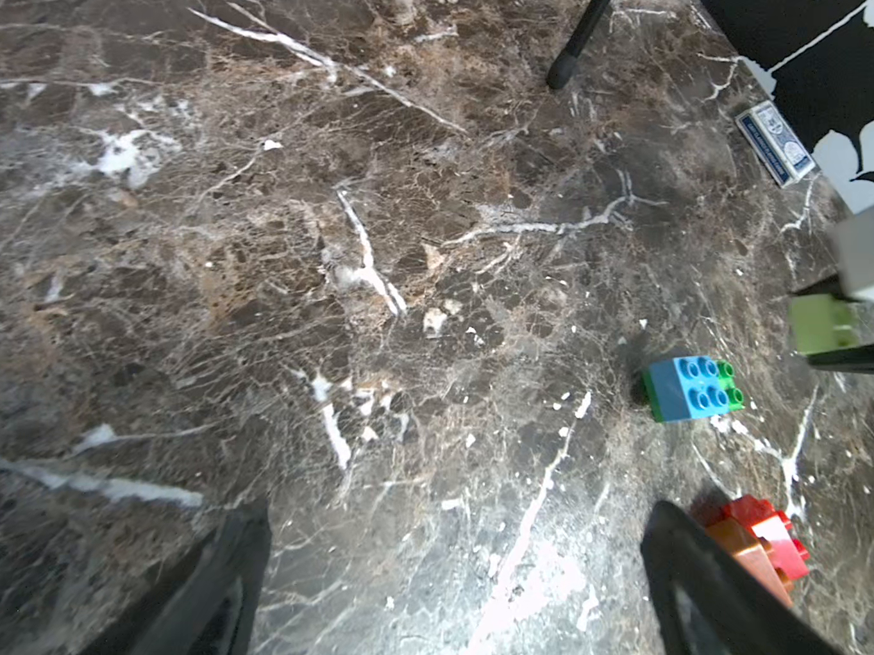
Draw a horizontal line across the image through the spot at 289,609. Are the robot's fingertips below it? No.
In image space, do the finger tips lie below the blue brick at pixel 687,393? Yes.
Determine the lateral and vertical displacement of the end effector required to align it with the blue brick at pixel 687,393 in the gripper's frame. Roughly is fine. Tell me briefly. The gripper should go 14 cm right and 8 cm down.
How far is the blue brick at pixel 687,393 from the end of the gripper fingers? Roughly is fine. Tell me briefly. 20 cm.
